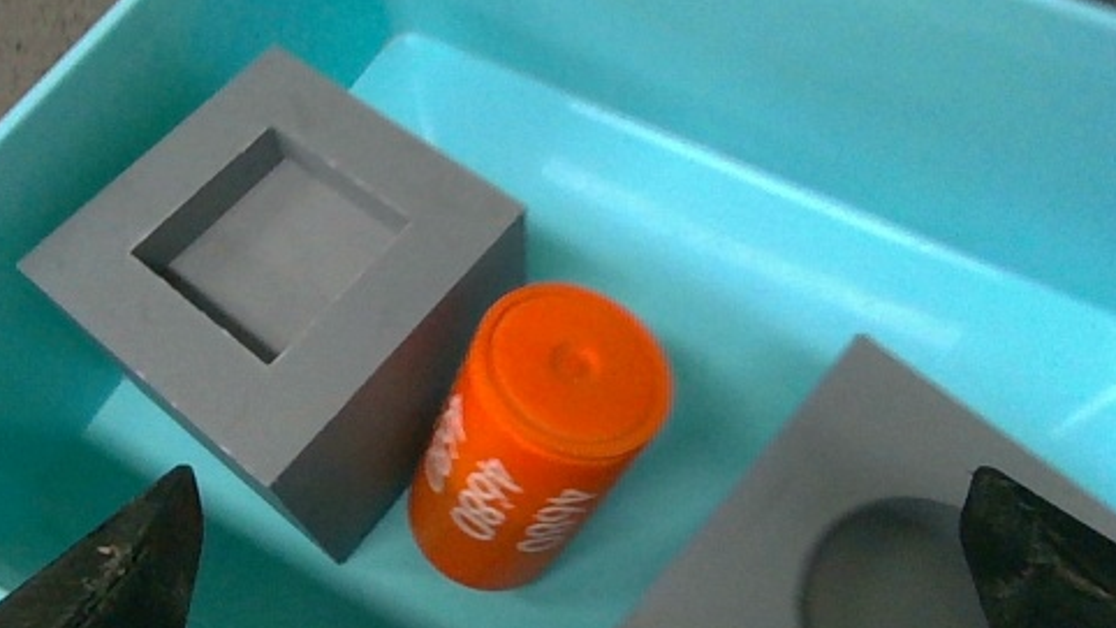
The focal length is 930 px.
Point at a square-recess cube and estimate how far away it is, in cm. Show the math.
Position in the image: (292, 267)
Edges: (177, 415), (420, 141)
Apparent size = √((420 - 177)² + (415 - 141)²) = 366 px
Actual size ≈ 8.9 cm
Distance = focal length × actual size / apparent size = 930 × 8.9 / 366 = 22.6 cm
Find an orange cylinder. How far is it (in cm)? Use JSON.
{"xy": [561, 395], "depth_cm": 18.1}
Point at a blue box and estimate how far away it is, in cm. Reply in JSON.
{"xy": [788, 128], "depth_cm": 29.7}
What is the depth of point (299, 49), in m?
0.31
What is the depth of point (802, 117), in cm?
29.1
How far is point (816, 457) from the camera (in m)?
0.19
